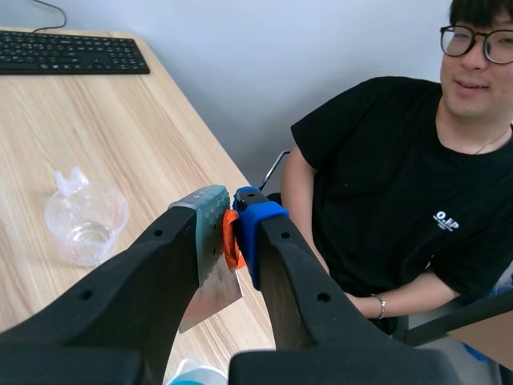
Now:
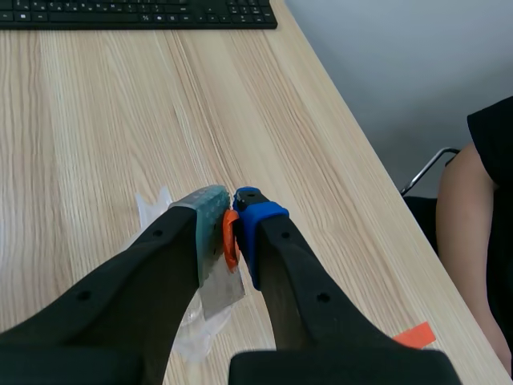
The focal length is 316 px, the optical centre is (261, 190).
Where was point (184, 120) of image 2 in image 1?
[83, 136]
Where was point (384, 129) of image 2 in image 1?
[247, 145]
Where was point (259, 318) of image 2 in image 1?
hidden
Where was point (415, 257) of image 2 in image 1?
hidden
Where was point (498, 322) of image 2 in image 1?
[323, 254]
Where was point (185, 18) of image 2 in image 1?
[77, 66]
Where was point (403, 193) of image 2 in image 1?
[262, 186]
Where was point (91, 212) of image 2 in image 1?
[17, 197]
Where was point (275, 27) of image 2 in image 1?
[148, 72]
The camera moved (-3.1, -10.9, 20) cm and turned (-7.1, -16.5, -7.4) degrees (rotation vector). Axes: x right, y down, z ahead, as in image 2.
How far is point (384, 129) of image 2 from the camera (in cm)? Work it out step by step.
Match in image 1: (247, 145)
Lens distortion: small
Without the rotation = (247, 145) rotated by (7.1, 16.5, 7.4) degrees = (349, 106)
Shift in x = 349 - 384 = -35 px
Pixels from centre = 349 - 261 = 88 px
Depth = (focal length * move right - pixels from centre * move ahead) / shift = (316 * (-3.1) - 88 * 20) / (-35) = (-979.6 - 1760) / (-35) = -2739.6 / (-35) = 78.3 cm
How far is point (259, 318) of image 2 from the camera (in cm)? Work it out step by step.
Match in image 1: hidden, so can't triangulate
Estimated depth ≈ 30.8 cm
